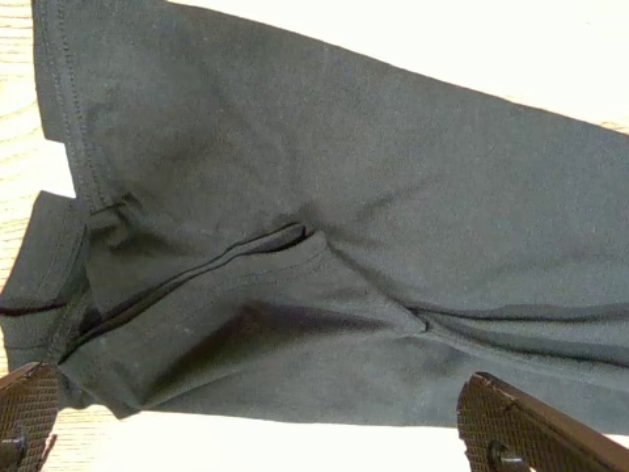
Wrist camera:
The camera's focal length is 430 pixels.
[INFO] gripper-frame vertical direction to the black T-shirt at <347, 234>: down
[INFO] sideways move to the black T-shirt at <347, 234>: 5.0 cm right
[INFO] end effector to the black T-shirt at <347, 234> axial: 15.1 cm
